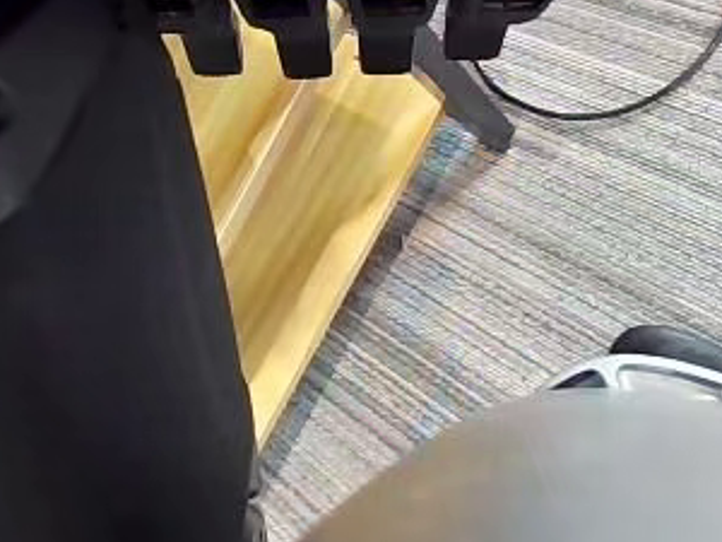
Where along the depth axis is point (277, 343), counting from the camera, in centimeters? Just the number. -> 58.8
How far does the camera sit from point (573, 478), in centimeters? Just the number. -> 9.7
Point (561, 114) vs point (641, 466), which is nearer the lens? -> point (641, 466)
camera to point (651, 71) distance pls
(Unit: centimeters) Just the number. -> 59.0
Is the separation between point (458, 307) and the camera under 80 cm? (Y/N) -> Y.
